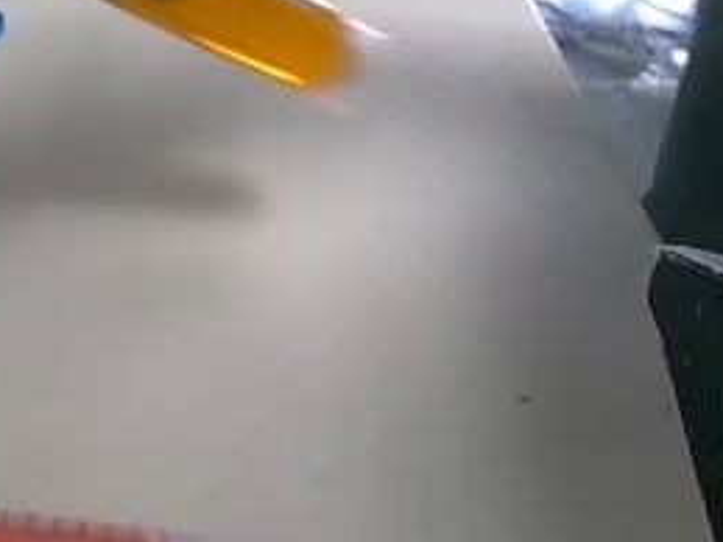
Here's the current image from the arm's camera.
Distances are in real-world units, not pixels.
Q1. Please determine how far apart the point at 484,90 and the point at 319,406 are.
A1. 224 mm.

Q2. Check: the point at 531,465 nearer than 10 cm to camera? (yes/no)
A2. No.

